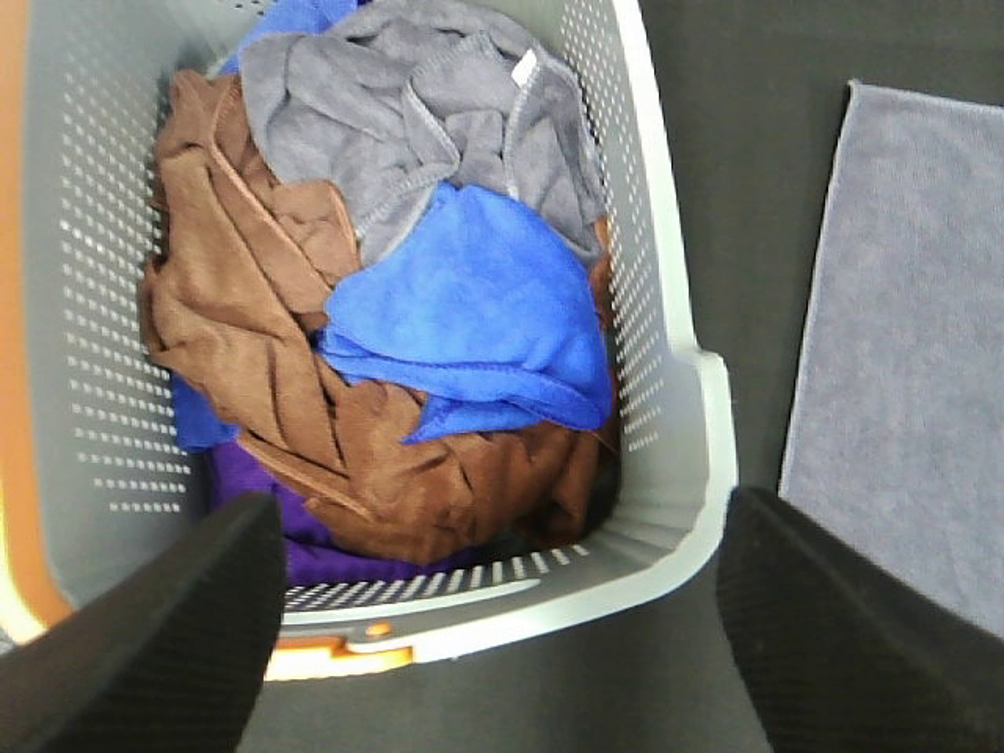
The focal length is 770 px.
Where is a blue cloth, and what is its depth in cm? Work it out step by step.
Location: (476, 317)
Edges: (395, 251), (571, 427)
Span in the image = sqrt((571 - 395)^2 + (427 - 251)^2) = 249 px
Actual span ≈ 13.9 cm
Depth = focal length * actual span / span in the image = 770 * 13.9 / 249 = 43.0 cm
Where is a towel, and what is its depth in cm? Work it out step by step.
Location: (416, 94)
Edges: (253, 132), (587, 132)
Span in the image = 587 - 253 = 334 px
Actual span ≈ 18.3 cm
Depth = focal length * actual span / span in the image = 770 * 18.3 / 334 = 42.2 cm
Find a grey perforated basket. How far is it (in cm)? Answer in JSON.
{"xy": [102, 493], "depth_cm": 33.3}
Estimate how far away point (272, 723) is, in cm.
42.9
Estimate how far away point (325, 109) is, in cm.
43.3
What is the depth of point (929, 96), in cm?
51.1
